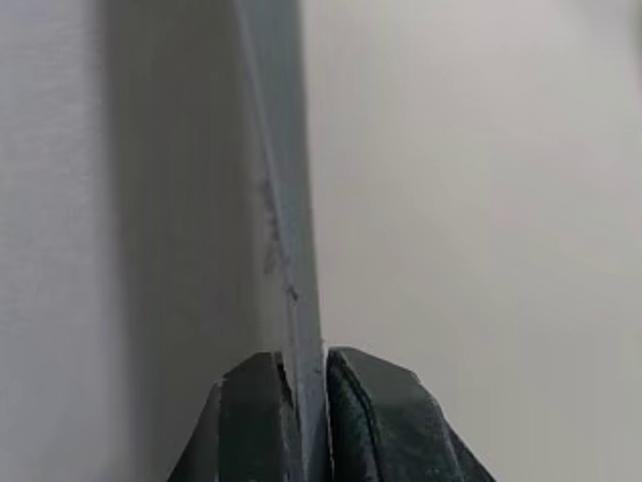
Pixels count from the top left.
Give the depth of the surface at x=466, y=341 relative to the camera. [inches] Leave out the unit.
4.9
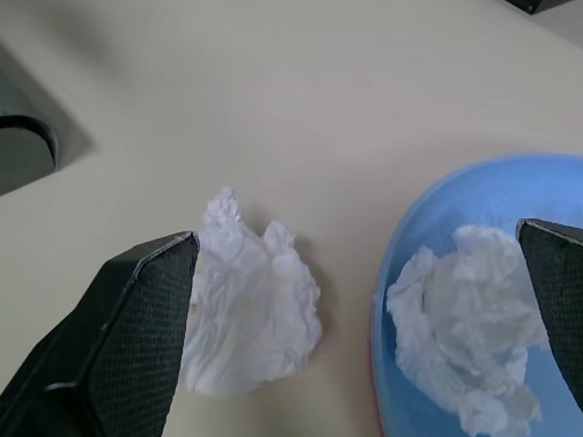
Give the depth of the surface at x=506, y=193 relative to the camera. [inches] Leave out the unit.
7.6
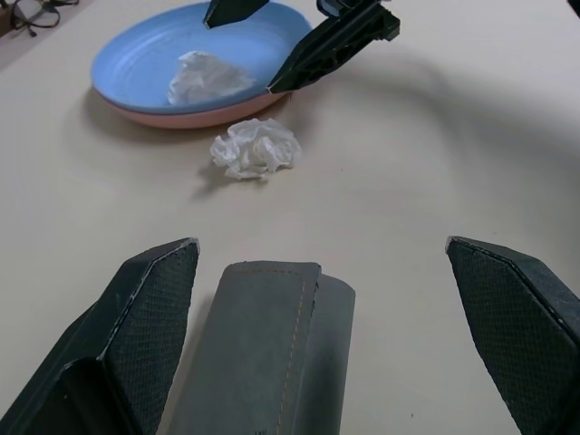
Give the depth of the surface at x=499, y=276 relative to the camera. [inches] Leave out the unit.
3.1
